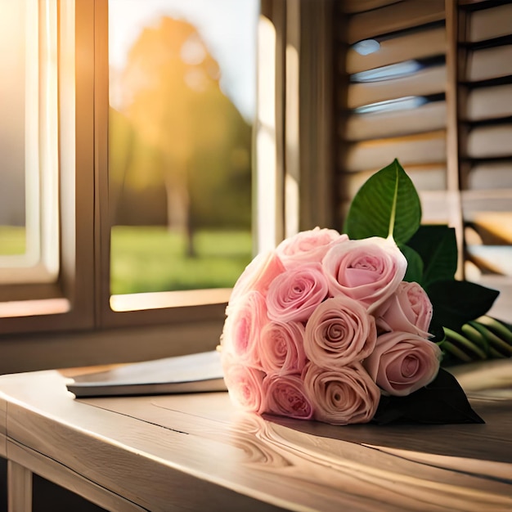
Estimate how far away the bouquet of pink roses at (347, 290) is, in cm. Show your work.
Opposite edges: (232, 292), (498, 292)
Physical size ≈ 27.0 cm
Size in the image = 498 − 232 = 266 px
Focal length ≈ 670 px
Distance = focal length × physical size ÷ size in the image = 670 × 27.0 ÷ 266 = 68.0 cm
